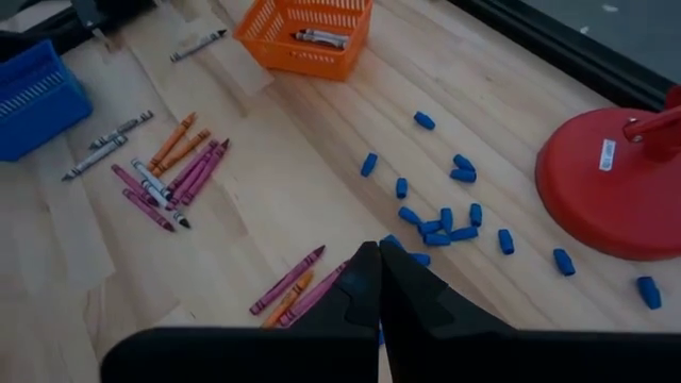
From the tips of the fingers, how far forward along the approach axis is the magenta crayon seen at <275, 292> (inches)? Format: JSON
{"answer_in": 7.0}
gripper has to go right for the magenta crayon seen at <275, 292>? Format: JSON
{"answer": false}
